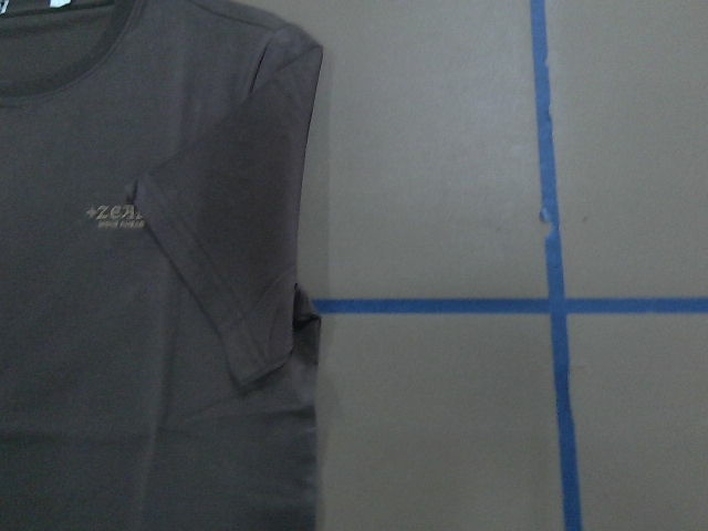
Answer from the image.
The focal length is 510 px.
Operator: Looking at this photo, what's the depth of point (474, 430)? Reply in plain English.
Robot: Maybe 314 mm.
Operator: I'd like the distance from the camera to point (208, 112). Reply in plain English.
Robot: 384 mm or so.
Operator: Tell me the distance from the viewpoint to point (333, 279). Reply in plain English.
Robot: I'd say 345 mm.
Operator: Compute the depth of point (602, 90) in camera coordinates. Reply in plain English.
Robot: I'd estimate 349 mm.
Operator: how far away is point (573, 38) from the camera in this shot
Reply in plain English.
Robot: Roughly 360 mm.
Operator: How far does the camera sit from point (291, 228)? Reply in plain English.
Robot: Maybe 355 mm.
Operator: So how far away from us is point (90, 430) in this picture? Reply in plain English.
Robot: 342 mm or so.
